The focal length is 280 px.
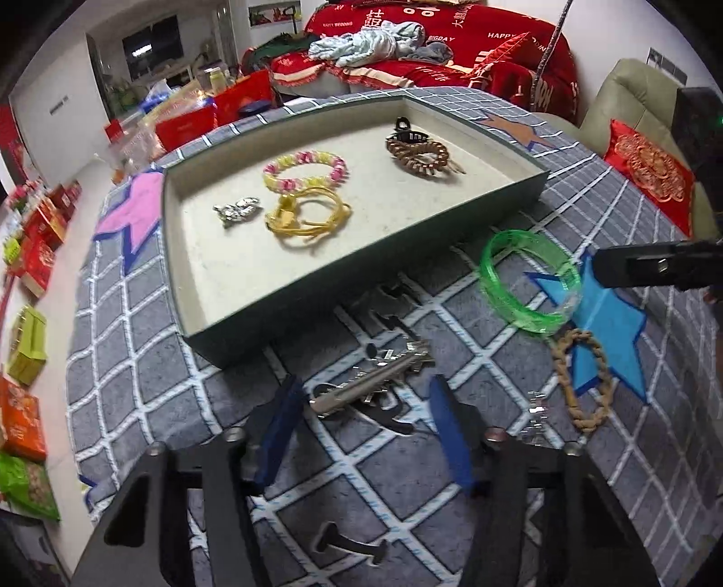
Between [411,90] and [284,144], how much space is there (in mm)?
321

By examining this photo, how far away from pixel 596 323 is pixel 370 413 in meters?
0.163

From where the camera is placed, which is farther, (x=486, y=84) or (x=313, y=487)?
(x=486, y=84)

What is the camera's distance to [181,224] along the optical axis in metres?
0.190

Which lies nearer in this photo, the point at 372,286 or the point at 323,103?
the point at 372,286

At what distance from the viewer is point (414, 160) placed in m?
0.211

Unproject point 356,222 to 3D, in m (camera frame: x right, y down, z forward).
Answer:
(-0.006, -0.058, 0.183)

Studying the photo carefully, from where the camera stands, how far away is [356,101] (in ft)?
0.840

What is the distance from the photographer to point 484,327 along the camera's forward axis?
0.472ft

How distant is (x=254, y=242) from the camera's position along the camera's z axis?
0.577 ft

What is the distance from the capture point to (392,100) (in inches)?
10.78

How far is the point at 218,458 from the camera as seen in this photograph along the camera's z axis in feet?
0.197

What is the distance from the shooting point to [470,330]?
0.142 meters

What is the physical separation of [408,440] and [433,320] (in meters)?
0.064

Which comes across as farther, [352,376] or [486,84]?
[486,84]

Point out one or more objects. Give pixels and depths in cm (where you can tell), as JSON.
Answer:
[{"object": "brown spiral hair tie", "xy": [418, 154]}, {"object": "yellow cord bracelet", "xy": [307, 217]}, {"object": "silver hair clip", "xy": [371, 379], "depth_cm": 12.4}, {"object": "shallow tray", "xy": [362, 267], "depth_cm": 13.6}, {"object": "red sofa", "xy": [457, 47]}, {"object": "pink-and-yellow bead bracelet", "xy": [305, 170]}]

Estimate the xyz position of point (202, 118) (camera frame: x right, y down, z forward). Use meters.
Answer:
(-0.385, -0.451, 0.461)

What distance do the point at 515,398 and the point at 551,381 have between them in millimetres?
27
